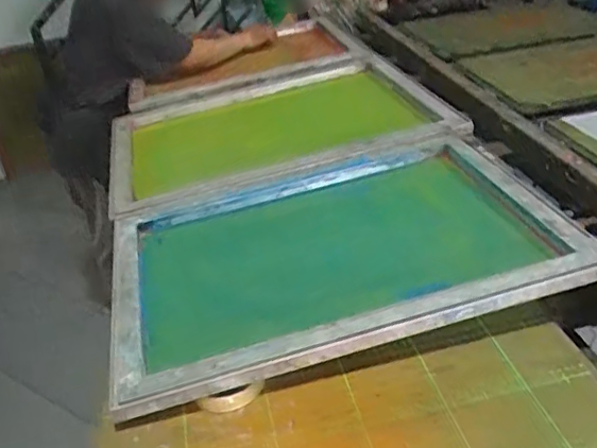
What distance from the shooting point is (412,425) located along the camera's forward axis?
2.243 ft

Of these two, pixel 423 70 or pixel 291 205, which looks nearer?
pixel 291 205

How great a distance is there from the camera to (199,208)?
1.109 m

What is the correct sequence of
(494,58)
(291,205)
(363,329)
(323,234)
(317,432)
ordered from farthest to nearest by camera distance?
(494,58) > (291,205) > (323,234) > (363,329) > (317,432)

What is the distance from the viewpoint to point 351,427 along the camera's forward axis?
0.680 meters

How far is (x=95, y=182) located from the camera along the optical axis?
2.032 m

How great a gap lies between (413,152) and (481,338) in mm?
486

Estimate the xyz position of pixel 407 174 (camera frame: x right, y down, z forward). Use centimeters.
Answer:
(20.5, -9.3, 113.5)

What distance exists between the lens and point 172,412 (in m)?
0.731

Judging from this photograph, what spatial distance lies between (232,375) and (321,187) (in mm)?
501

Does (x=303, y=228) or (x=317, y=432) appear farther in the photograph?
(x=303, y=228)

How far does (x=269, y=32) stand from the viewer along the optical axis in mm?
2020

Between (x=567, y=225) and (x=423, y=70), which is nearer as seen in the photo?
(x=567, y=225)

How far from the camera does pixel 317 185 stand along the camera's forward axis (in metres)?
1.158

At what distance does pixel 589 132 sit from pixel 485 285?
67.5 centimetres

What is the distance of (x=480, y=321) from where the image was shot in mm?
796

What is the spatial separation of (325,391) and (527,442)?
0.235 metres

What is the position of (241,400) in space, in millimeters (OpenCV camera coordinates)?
(-70, 219, 747)

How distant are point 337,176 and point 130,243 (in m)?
0.408

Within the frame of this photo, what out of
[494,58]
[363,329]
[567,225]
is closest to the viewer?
[363,329]

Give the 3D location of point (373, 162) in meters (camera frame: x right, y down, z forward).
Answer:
(0.147, -0.120, 1.186)

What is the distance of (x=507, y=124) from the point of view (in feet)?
4.058

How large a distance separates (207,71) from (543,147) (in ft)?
3.420
